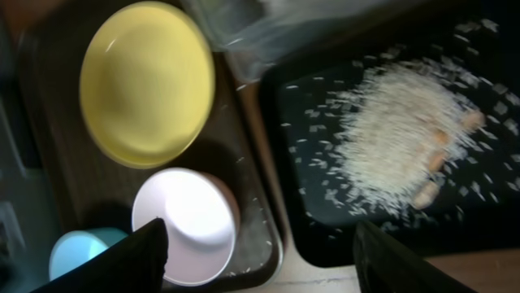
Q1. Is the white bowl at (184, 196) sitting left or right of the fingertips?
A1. From what I can see, left.

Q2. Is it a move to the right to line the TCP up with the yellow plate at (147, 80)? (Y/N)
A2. N

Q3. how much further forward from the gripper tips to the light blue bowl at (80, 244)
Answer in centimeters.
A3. 18.1 cm in the pointing direction.

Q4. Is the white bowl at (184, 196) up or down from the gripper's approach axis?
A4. In the end effector's frame, pointing straight at the white bowl at (184, 196) requires the gripper to move down.

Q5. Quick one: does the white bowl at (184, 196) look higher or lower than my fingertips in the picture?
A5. The white bowl at (184, 196) is higher in the picture.

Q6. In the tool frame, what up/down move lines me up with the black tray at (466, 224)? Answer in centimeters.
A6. The TCP, moving up or down in gripper coordinates to center on the black tray at (466, 224), needs to go 8.7 cm down.

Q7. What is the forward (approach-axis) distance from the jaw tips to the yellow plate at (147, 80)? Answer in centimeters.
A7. About 25.0 cm.

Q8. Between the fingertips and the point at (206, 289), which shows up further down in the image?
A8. In the image, the point at (206, 289) appears further down.

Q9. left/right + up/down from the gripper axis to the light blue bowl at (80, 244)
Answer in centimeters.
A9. The gripper should go 23.1 cm to the left and 18.6 cm down.

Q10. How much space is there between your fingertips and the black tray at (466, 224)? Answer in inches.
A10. Estimated at 9.1 in.

